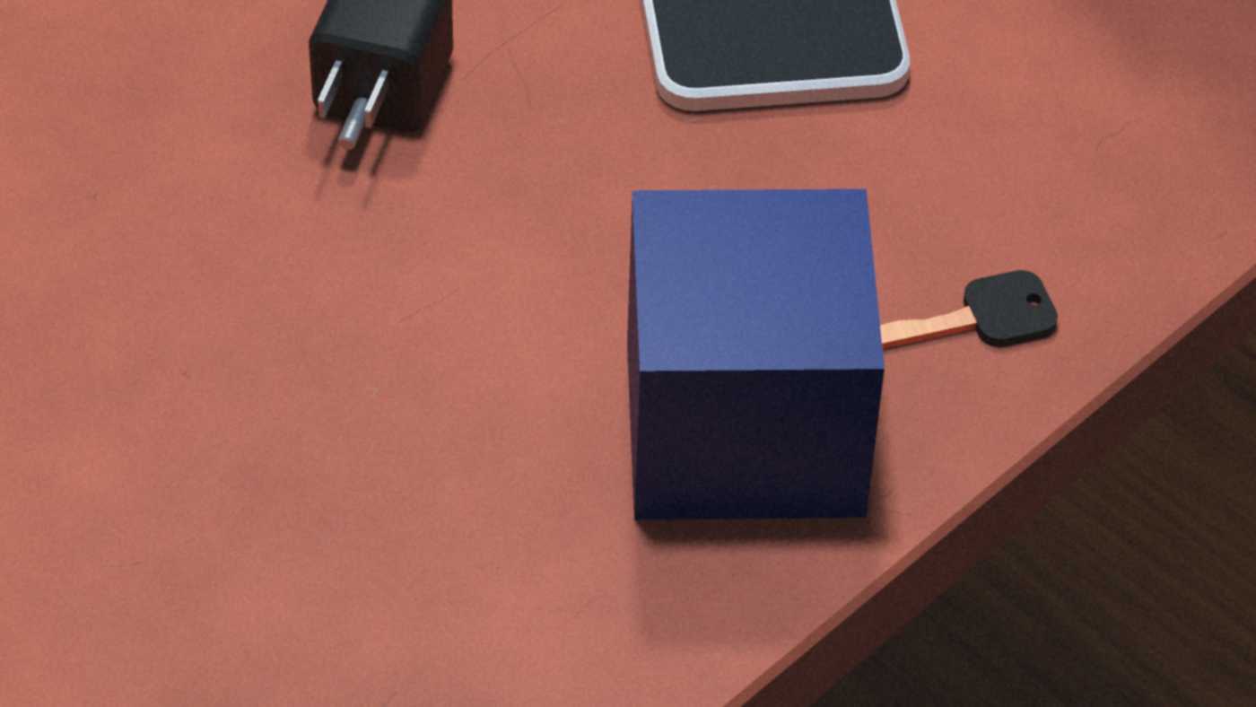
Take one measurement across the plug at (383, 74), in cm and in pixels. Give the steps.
Actual size ~ 3.5 cm
Endpoints: (310, 74), (442, 74)
Size in pixels = 442 - 310 = 132 px
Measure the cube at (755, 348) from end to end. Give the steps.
Actual size ~ 7.9 cm
Endpoints: (754, 189), (757, 517)
Size in pixels = sqrt((757 - 754)**2 + (517 - 189)**2) = 328 px
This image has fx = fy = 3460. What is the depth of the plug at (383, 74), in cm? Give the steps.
Distance = focal length * actual size / size in pixels = 3460 * 3.5 / 132 = 91.7 cm
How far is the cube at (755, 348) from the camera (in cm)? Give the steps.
Distance = focal length * actual size / size in pixels = 3460 * 7.9 / 328 = 83.3 cm
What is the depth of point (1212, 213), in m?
0.909
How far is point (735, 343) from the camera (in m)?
0.802
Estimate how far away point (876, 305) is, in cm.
81.0
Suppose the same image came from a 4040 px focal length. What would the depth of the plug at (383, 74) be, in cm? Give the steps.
Distance = focal length * actual size / size in pixels = 4040 * 3.5 / 132 = 107.1 cm
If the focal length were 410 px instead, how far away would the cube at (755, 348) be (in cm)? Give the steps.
Distance = focal length * actual size / size in pixels = 410 * 7.9 / 328 = 9.9 cm
